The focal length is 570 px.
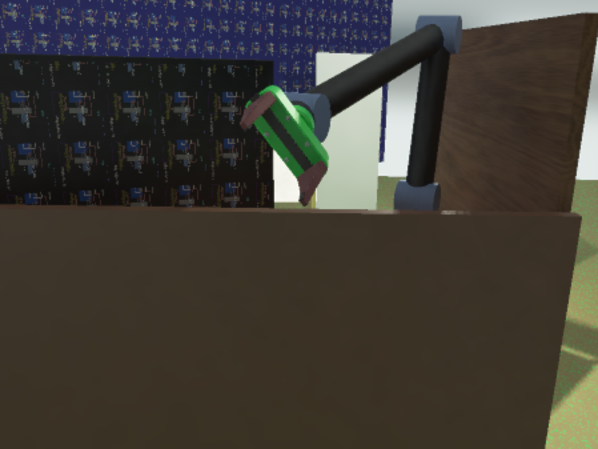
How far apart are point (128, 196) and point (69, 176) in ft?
0.283

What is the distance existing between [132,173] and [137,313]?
0.231m

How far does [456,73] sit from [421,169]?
43.0 cm

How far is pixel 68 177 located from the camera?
0.866m

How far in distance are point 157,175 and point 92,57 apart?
0.190m

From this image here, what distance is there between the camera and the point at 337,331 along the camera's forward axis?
0.781m

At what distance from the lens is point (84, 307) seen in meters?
0.773

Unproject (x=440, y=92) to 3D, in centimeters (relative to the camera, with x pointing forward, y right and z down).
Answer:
(97.3, 24.5, -22.9)

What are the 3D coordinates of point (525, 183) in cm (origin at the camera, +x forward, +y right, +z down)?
(87.5, 35.6, -6.5)

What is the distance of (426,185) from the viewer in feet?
3.219

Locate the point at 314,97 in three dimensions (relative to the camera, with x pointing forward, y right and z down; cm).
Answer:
(74.0, 2.1, -16.4)

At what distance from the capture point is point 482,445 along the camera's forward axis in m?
0.834

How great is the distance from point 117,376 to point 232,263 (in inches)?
9.14

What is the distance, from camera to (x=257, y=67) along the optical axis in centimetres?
90.0

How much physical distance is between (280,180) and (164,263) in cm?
196.0

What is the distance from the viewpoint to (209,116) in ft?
2.954

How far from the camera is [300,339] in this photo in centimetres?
78.5

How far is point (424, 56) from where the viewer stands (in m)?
0.927
